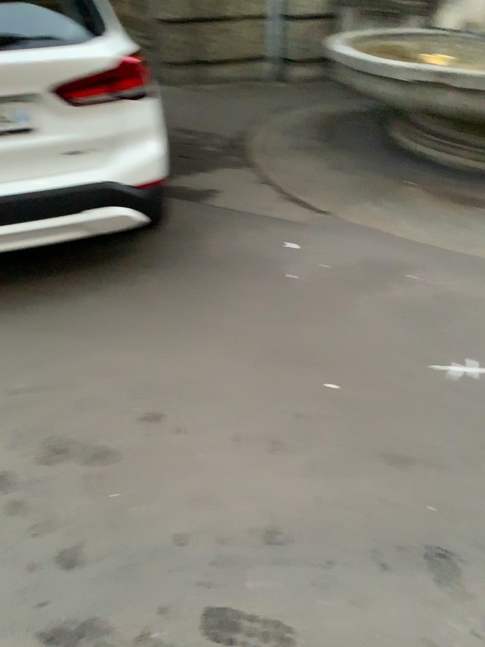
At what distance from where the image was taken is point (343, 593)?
137cm

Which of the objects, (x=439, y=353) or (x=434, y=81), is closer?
(x=439, y=353)

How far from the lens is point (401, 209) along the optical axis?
11.5ft

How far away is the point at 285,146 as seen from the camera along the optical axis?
4.76 meters

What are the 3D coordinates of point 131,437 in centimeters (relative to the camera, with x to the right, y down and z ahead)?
(-38, 42, 184)

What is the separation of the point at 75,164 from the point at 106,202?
0.22 meters

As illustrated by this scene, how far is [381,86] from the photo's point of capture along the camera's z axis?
12.0 ft

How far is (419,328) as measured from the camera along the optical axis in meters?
2.37

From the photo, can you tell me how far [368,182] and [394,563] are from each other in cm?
306

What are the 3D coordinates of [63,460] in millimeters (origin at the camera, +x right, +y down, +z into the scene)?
(-586, 471, 1751)

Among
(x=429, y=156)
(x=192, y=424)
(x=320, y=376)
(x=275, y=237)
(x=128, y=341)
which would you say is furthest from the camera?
(x=429, y=156)

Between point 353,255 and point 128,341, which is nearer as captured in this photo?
point 128,341

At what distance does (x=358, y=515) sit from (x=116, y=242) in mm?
2227

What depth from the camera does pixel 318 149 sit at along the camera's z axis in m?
4.66

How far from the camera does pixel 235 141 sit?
4965 millimetres

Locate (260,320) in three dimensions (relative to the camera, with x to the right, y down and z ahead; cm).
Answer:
(9, 2, 244)

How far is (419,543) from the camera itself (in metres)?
1.48

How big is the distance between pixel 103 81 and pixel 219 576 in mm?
2070

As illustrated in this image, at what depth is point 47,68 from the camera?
220cm

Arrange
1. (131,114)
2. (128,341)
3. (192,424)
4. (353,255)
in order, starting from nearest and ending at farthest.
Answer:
(192,424)
(128,341)
(131,114)
(353,255)

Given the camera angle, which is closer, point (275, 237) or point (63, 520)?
point (63, 520)

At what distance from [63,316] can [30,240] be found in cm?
38

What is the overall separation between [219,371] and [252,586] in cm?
90
